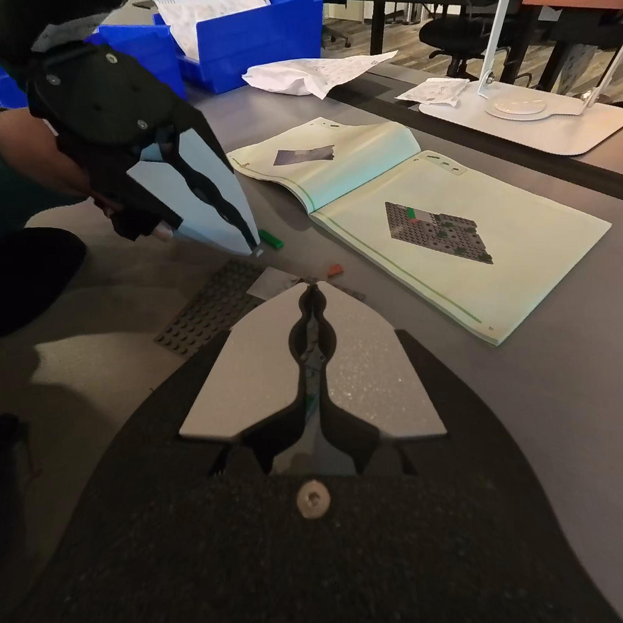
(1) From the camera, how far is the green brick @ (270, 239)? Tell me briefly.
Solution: About 264 mm from the camera.
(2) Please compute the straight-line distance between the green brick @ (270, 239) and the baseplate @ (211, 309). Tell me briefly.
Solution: Somewhere around 89 mm.
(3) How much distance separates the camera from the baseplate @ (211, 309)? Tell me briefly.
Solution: Approximately 220 mm.
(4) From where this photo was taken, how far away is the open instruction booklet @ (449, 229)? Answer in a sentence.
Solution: It's about 249 mm away.
